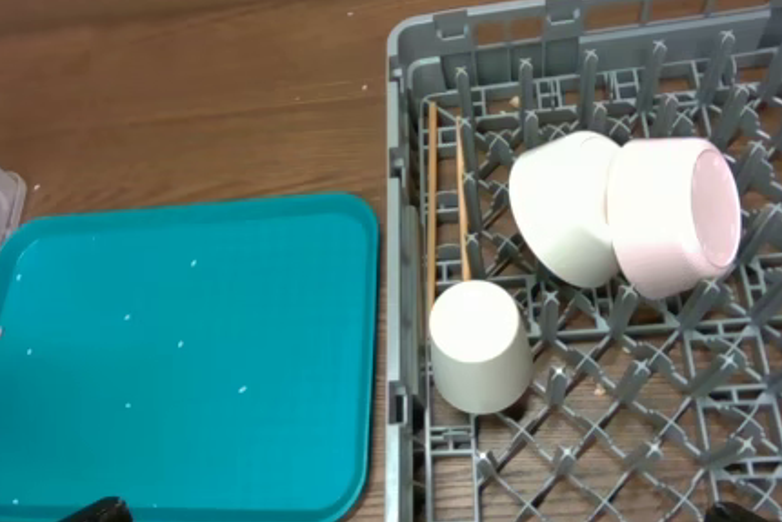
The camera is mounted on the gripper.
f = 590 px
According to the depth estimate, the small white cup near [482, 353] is 361 mm from the camera.
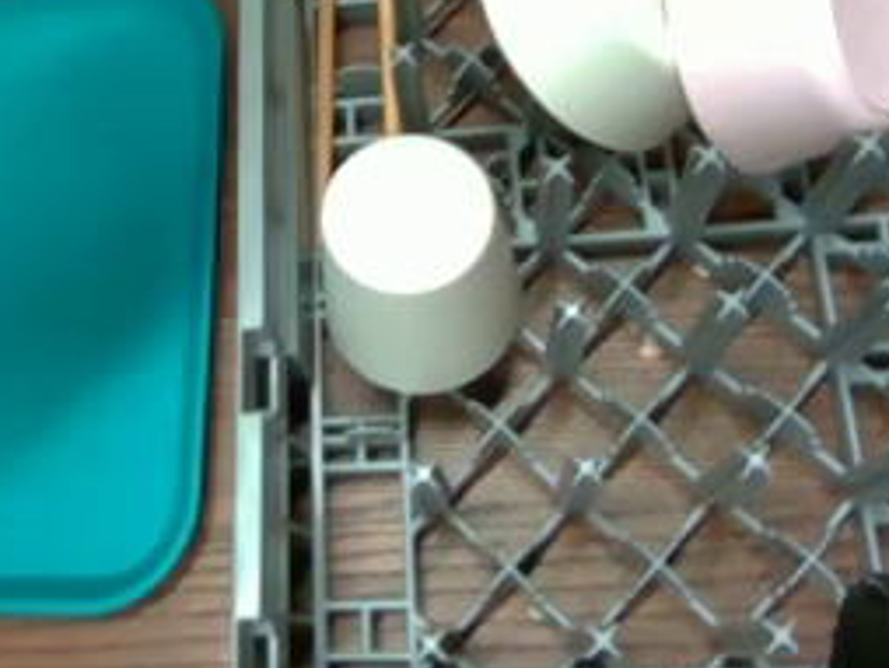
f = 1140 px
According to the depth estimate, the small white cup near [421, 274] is 360 mm from the camera.
